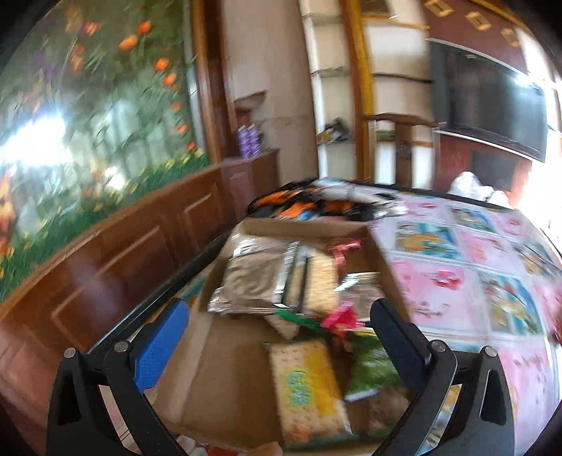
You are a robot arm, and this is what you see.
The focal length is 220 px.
Q: depth of the point at column 113, row 185
Use mm. A rough figure will do. Tell me briefly.
A: Around 721 millimeters.
Q: How long would a straight line from the point at column 271, row 312 to the point at column 308, row 198 be in mm? A rough figure will do. Tell me briefly.
A: Somewhere around 318 millimeters.
Q: Work out how far the point at column 132, row 208 is from the camera's viewpoint. Use mm. A rough figure will do. Answer in a sentence.
A: The camera is 780 millimeters from the point at column 132, row 208.
Q: Tell me the distance between the camera and the point at column 308, row 198. Use mm. A rough figure will do. Tell me briefly.
A: About 457 millimeters from the camera.
Q: From this vantage point, how far off is the point at column 271, row 312 in mm? A rough figure will do. Tell me briefly.
A: About 187 millimeters.
Q: depth from camera for the point at column 298, row 366
Use mm. A rough figure will do. Tell me briefly.
A: Maybe 149 millimeters.
